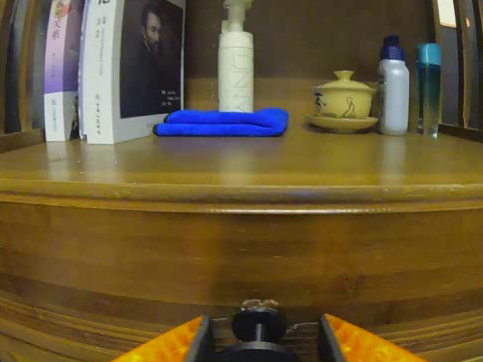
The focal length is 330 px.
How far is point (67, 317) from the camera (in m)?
0.159
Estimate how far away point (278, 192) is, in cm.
14.6
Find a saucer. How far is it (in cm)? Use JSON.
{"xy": [340, 125], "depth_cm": 35.9}
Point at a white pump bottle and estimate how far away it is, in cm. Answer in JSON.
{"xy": [234, 40], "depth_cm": 35.3}
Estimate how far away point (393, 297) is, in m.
0.152
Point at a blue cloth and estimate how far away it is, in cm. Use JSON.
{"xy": [189, 122], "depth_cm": 34.1}
